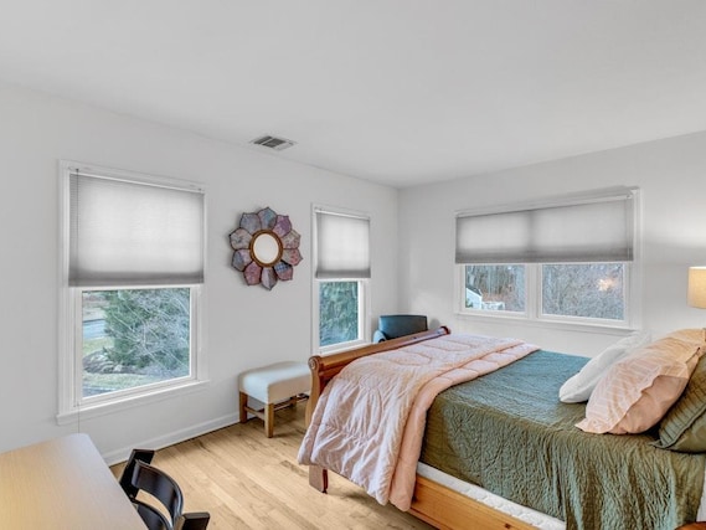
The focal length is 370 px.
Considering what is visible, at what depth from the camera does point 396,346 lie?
9.28ft

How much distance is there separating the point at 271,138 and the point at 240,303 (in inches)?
57.7

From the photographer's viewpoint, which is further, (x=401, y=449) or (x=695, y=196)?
(x=695, y=196)

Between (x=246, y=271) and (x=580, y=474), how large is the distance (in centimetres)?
279

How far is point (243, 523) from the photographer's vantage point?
204 centimetres

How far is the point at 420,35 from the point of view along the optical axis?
68.8 inches

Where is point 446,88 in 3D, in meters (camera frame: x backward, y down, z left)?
(-2.25, -1.08, -0.58)

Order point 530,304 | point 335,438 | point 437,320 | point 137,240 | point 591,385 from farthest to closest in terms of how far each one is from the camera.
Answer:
point 437,320, point 530,304, point 137,240, point 335,438, point 591,385

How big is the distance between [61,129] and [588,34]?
123 inches

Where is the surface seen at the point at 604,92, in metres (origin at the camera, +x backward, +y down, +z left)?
(-2.25, -1.08, -1.58)

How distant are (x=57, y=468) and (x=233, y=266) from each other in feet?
7.22

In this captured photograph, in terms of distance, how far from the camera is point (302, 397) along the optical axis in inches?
145

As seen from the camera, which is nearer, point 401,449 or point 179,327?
point 401,449

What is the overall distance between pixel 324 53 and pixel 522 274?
3.07 metres

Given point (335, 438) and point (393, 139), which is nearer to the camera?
point (335, 438)

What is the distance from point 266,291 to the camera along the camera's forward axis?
11.7ft

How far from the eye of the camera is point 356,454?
2.02 metres

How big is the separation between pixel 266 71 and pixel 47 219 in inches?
66.7

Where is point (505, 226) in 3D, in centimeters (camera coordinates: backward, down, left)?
(-394, -42, -166)

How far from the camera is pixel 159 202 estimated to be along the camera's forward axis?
113 inches

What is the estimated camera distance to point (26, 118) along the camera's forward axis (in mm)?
2369

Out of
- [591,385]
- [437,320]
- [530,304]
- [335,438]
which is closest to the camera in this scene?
[591,385]

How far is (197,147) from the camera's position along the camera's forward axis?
122 inches
